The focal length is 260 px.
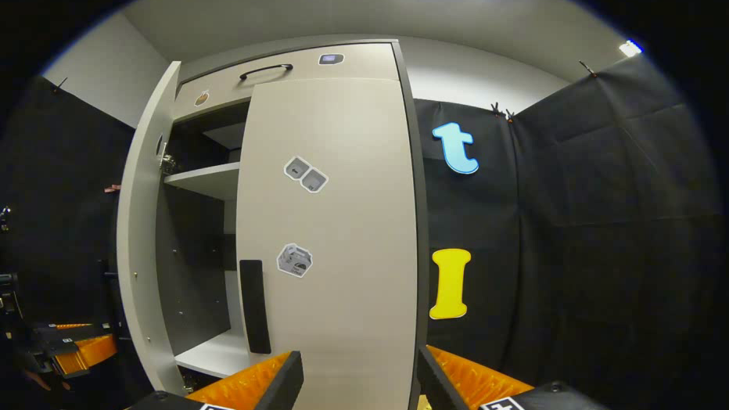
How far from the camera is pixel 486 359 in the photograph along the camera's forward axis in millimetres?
849

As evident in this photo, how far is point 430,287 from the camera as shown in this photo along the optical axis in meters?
0.901

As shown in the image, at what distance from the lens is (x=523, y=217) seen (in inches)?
37.93

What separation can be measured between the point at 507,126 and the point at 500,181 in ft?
1.279

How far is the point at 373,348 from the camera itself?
0.298 m

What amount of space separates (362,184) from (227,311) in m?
0.617

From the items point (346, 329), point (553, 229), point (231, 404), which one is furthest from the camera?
point (553, 229)

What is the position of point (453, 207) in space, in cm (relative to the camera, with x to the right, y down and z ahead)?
(36.4, 0.5, 98.5)

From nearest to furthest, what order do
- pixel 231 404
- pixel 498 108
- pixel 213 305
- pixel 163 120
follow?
1. pixel 231 404
2. pixel 163 120
3. pixel 213 305
4. pixel 498 108

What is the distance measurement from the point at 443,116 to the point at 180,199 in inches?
44.01

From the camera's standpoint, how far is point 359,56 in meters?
0.438

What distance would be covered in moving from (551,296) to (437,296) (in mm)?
483

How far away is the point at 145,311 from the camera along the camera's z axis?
0.291 m

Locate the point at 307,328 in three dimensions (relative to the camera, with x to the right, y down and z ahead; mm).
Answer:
(-79, 195, 306)

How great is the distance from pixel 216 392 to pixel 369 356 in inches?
11.22

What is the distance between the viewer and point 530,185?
94.6 centimetres

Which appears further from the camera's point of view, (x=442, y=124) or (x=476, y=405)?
(x=442, y=124)

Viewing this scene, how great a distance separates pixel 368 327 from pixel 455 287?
72.5cm

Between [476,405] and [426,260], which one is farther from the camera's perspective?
[426,260]

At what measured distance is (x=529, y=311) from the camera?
806 mm

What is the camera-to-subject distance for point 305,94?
0.402m

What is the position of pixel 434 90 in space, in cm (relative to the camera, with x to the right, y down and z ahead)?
(39.3, -74.1, 124.3)
